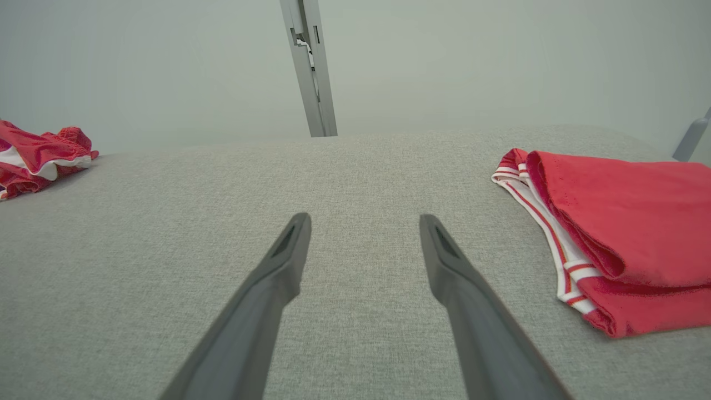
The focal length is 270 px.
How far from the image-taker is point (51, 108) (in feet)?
2.494

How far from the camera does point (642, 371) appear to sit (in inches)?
5.49

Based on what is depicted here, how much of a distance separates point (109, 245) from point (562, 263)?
1.303ft

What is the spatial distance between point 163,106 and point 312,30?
1.517ft

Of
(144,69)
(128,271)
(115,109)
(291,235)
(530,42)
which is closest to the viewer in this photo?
(291,235)

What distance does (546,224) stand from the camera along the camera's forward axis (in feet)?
0.738

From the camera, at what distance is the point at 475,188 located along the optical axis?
0.900 feet

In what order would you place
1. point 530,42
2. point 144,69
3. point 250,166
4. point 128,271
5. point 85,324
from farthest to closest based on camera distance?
point 144,69, point 530,42, point 250,166, point 128,271, point 85,324

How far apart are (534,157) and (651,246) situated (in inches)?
4.17

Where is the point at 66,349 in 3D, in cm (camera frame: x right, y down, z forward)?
(-20.7, 10.8, 18.5)

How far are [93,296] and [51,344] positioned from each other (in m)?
0.040

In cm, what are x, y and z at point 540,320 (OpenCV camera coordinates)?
(11.6, 7.5, 16.8)

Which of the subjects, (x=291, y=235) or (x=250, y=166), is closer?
(x=291, y=235)

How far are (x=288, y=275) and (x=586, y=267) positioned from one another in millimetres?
201

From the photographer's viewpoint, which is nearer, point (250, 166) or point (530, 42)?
point (250, 166)

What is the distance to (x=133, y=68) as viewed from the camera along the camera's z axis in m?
0.681

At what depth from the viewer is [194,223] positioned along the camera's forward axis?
0.897 ft

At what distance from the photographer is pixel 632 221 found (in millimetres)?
189

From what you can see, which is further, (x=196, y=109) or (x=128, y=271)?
(x=196, y=109)

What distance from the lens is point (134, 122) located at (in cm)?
76.9

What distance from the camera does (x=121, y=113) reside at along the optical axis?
75.7 cm

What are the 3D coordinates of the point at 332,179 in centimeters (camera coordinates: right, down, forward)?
(-2.5, -2.3, 31.2)

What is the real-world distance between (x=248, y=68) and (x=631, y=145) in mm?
737
